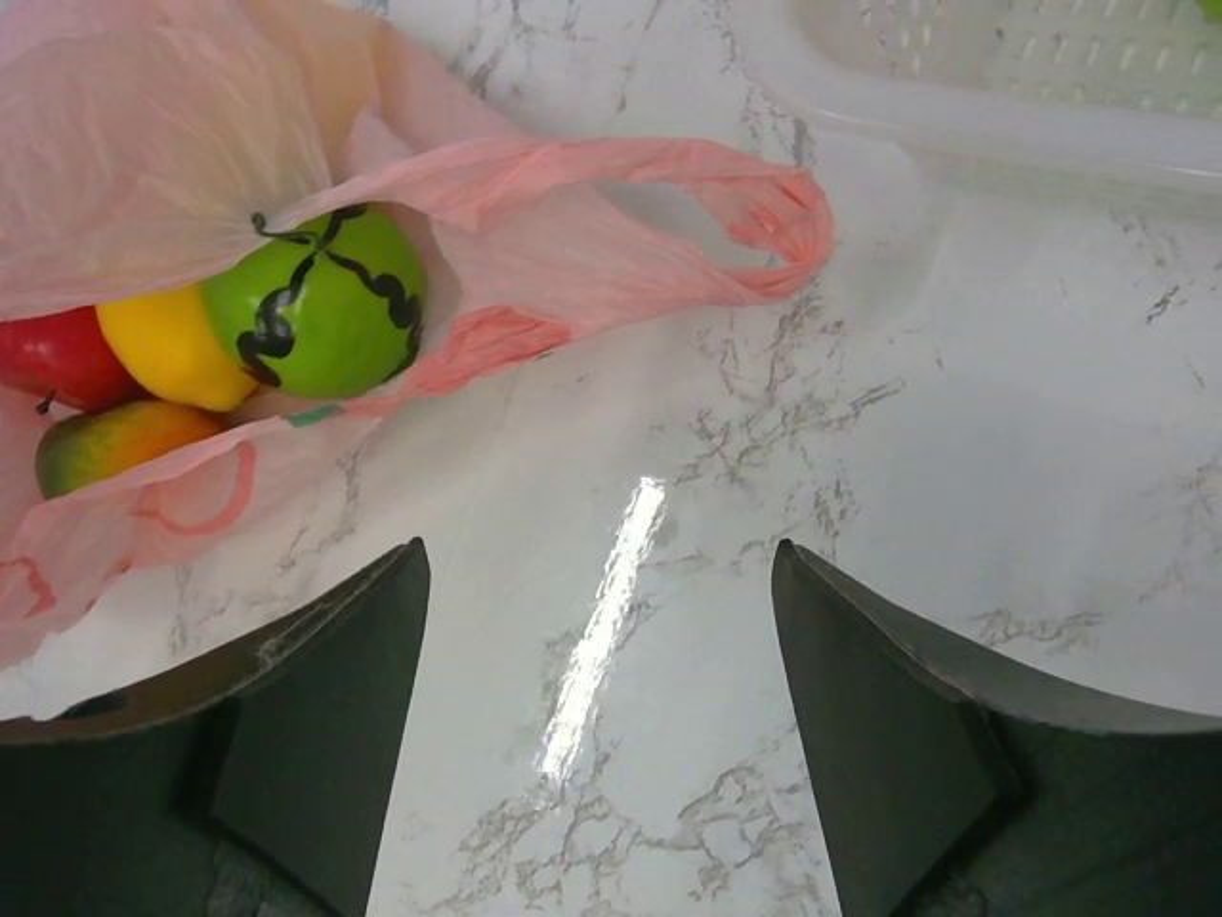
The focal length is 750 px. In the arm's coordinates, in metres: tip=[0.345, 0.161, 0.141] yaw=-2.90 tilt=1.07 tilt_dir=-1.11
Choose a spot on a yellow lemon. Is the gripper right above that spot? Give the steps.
Yellow lemon: at (159, 333)
Going straight down, the gripper lands at: (733, 571)
Offset right in the image: about -0.219 m
Offset up in the image: about 0.097 m
Image right, in the arm's axes = (cos(yaw), sin(yaw)) = (cos(-2.90), sin(-2.90)) = (-0.971, -0.239)
Image up, in the arm's axes = (-sin(yaw), cos(yaw)) = (0.239, -0.971)
Move = offset right * image right + offset up * image up = -0.219 * (-0.971, -0.239) + 0.097 * (0.239, -0.971) = (0.236, -0.042) m
New position = tip + move = (0.345, 0.161) + (0.236, -0.042) = (0.581, 0.119) m
Length of the move = sqrt(0.236^2 + (-0.042)^2) = 0.240 m
Lined up (within 0.02 m)? 0.240 >= 0.02, so no
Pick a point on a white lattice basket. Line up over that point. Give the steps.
White lattice basket: at (1020, 67)
Going straight down, the gripper lands at: (733, 571)
Offset right in the image: about 0.104 m
Offset up in the image: about 0.163 m
Image right, in the arm's axes = (cos(yaw), sin(yaw)) = (cos(-2.90), sin(-2.90)) = (-0.971, -0.239)
Image up, in the arm's axes = (-sin(yaw), cos(yaw)) = (0.239, -0.971)
Move = offset right * image right + offset up * image up = 0.104 * (-0.971, -0.239) + 0.163 * (0.239, -0.971) = (-0.062, -0.183) m
New position = tip + move = (0.345, 0.161) + (-0.062, -0.183) = (0.283, -0.022) m
Length of the move = sqrt((-0.062)^2 + (-0.183)^2) = 0.193 m
Lined up before the move (within 0.02 m)? 0.193 >= 0.02, so no
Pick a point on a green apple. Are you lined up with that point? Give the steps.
Green apple: at (319, 310)
Going straight down, the gripper lands at: (733, 571)
Offset right in the image: about -0.128 m
Offset up in the image: about 0.091 m
Image right, in the arm's axes = (cos(yaw), sin(yaw)) = (cos(-2.90), sin(-2.90)) = (-0.971, -0.239)
Image up, in the arm's axes = (-sin(yaw), cos(yaw)) = (0.239, -0.971)
Move = offset right * image right + offset up * image up = -0.128 * (-0.971, -0.239) + 0.091 * (0.239, -0.971) = (0.146, -0.058) m
New position = tip + move = (0.345, 0.161) + (0.146, -0.058) = (0.491, 0.103) m
Length of the move = sqrt(0.146^2 + (-0.058)^2) = 0.157 m
Lined up (within 0.02 m)? 0.157 >= 0.02, so no
